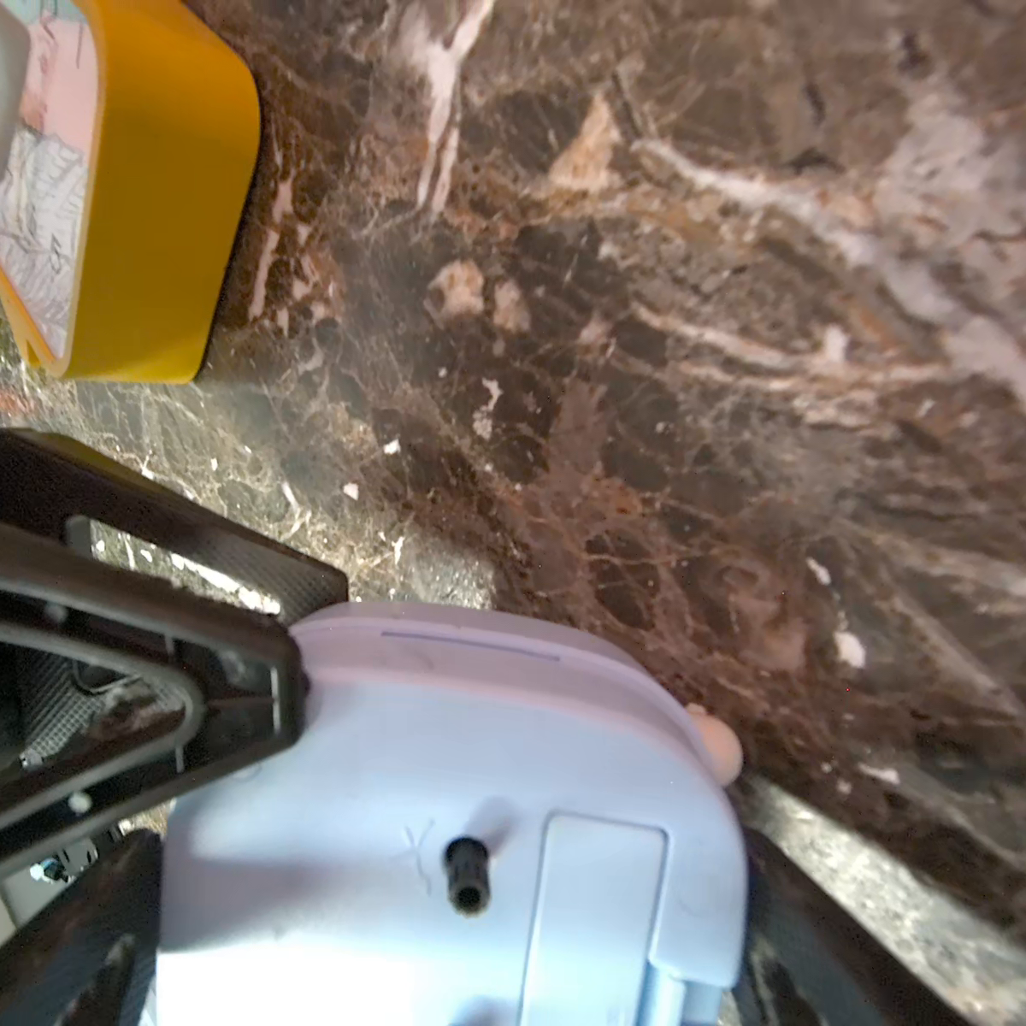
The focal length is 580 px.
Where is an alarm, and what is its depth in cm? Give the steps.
Pixel: (401, 763)
Endpoints: (172, 813), (735, 813)
Size in the image = 735 - 172 = 563 px
Physical size: about 7.7 cm
Depth = focal length * physical size / size in the image = 580 * 7.7 / 563 = 7.9 cm
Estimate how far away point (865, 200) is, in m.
0.084
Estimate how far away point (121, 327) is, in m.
0.173
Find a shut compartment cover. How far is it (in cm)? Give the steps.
Pixel: (598, 898)
Endpoints: (533, 918), (652, 936)
Size in the image = sqrt((652 - 533)^2 + (936 - 918)^2) = 120 px
Physical size: about 1.6 cm
Depth = focal length * physical size / size in the image = 580 * 1.6 / 120 = 7.7 cm
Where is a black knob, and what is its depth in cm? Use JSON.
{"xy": [466, 875], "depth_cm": 7.5}
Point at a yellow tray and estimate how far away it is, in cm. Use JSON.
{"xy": [164, 177], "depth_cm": 15.1}
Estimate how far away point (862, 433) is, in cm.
8.9
